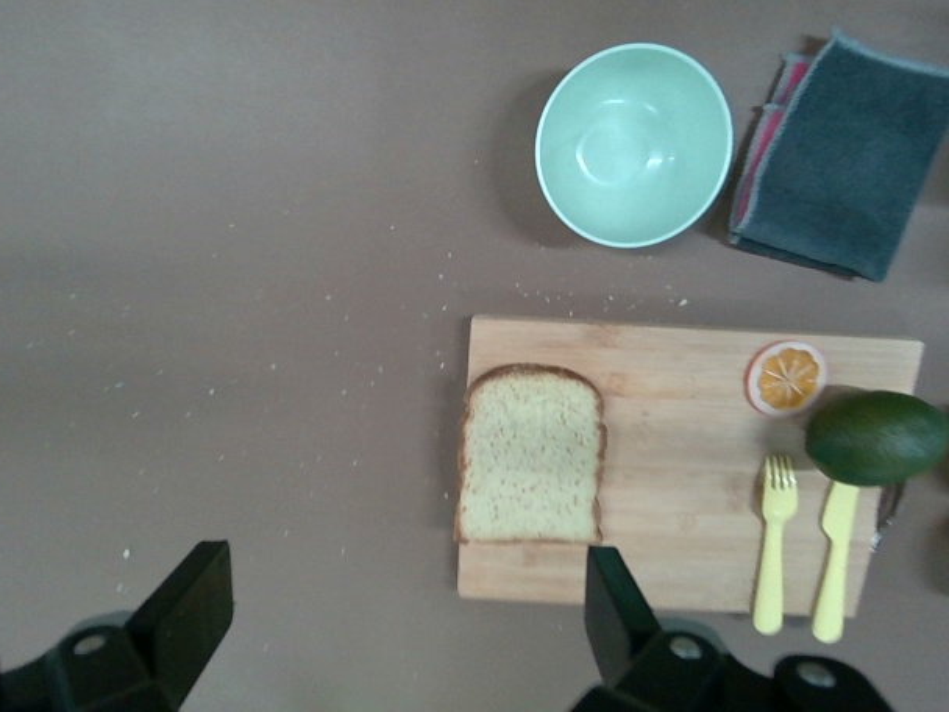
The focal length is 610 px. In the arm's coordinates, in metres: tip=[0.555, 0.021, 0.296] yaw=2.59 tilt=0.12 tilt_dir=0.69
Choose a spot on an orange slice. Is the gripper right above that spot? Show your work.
Orange slice: pixel (785, 378)
Going straight down, the gripper lands at: (450, 327)
Offset right in the picture ≈ 0.244 m
Offset up in the picture ≈ -0.036 m
Picture right, in the arm's axes = (cos(yaw), sin(yaw)) = (cos(2.59), sin(2.59)) = (-0.852, 0.524)
Picture up, in the arm's axes = (-sin(yaw), cos(yaw)) = (-0.524, -0.852)
Move = offset right × picture right + offset up × picture up = 0.244 × (-0.852, 0.524) + (-0.036) × (-0.524, -0.852) = (-0.189, 0.159) m
Goal = tip + move = (0.555, 0.021) + (-0.189, 0.159) = (0.366, 0.180) m
Distance to move = √((-0.189)² + 0.159²) = 0.247 m
Lined up (within 0.02 m)? 0.247 ≥ 0.02, so no
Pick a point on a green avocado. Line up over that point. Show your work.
Green avocado: pixel (874, 437)
Going straight down, the gripper lands at: (450, 327)
Offset right in the picture ≈ 0.279 m
Offset up in the picture ≈ -0.061 m
Picture right, in the arm's axes = (cos(yaw), sin(yaw)) = (cos(2.59), sin(2.59)) = (-0.852, 0.524)
Picture up, in the arm's axes = (-sin(yaw), cos(yaw)) = (-0.524, -0.852)
Move = offset right × picture right + offset up × picture up = 0.279 × (-0.852, 0.524) + (-0.061) × (-0.524, -0.852) = (-0.206, 0.198) m
Goal = tip + move = (0.555, 0.021) + (-0.206, 0.198) = (0.349, 0.219) m
Distance to move = √((-0.206)² + 0.198²) = 0.286 m
Lined up already (within 0.02 m)? 0.286 ≥ 0.02, so no
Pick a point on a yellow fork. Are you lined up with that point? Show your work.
Yellow fork: pixel (776, 539)
Going straight down, the gripper lands at: (450, 327)
Offset right in the picture ≈ 0.254 m
Offset up in the picture ≈ -0.169 m
Picture right, in the arm's axes = (cos(yaw), sin(yaw)) = (cos(2.59), sin(2.59)) = (-0.852, 0.524)
Picture up, in the arm's axes = (-sin(yaw), cos(yaw)) = (-0.524, -0.852)
Move = offset right × picture right + offset up × picture up = 0.254 × (-0.852, 0.524) + (-0.169) × (-0.524, -0.852) = (-0.128, 0.277) m
Goal = tip + move = (0.555, 0.021) + (-0.128, 0.277) = (0.427, 0.298) m
Distance to move = √((-0.128)² + 0.277²) = 0.305 m
Lined up (within 0.02 m)? 0.305 ≥ 0.02, so no
